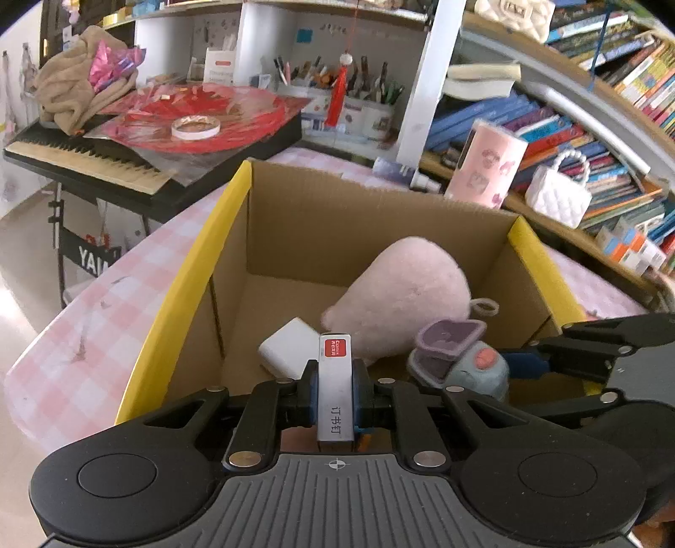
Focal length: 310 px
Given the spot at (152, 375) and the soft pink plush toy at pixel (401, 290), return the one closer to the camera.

The spot at (152, 375).

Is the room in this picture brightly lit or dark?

Brightly lit

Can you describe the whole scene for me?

A black gripper is over an open cardboard box with yellow edges, which sits on a pink and white checked tablecloth and has a few soft or small items inside. Behind it are shelves full of books and a desk area with pens and tools. A keyboard instrument with various things piled on top stands to the left.

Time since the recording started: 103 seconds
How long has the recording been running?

103 seconds

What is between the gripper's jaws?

A slim white box with a red label

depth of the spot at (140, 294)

About 25.0 cm.

